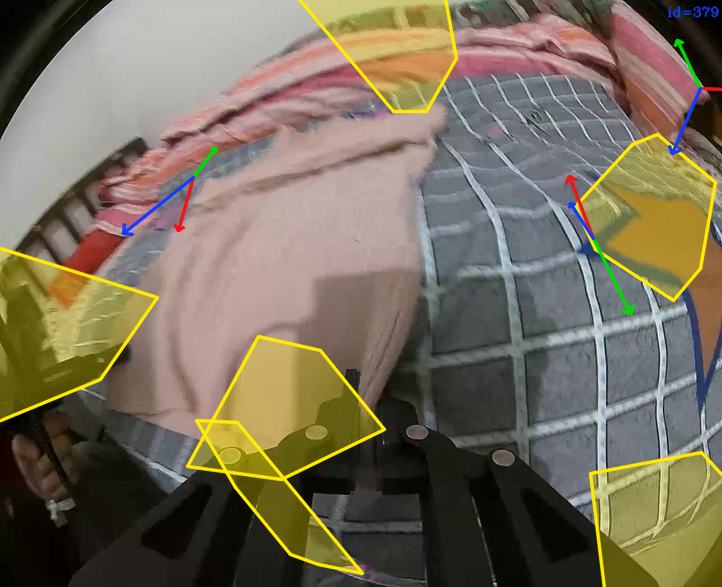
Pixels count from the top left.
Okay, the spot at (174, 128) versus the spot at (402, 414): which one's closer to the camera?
the spot at (402, 414)
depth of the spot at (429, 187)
roughly 17.9 centimeters
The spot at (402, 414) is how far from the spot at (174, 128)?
roughly 83.7 centimeters
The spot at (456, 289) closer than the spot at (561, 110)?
yes
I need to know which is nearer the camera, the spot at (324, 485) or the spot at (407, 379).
the spot at (324, 485)
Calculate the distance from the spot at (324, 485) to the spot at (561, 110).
roughly 46.6 centimeters
